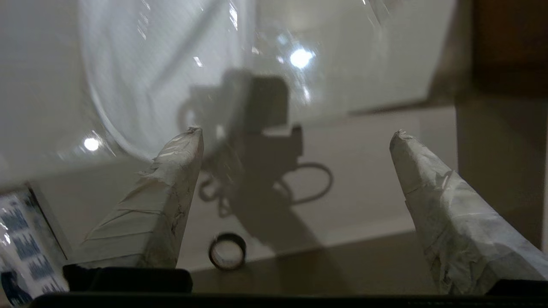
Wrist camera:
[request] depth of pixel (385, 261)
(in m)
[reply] 0.438 metres
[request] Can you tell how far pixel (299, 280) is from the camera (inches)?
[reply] 17.4 inches
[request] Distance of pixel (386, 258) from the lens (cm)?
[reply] 44.1 centimetres
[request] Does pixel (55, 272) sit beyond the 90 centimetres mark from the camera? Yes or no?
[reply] no
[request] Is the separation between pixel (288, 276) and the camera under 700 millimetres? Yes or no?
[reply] yes
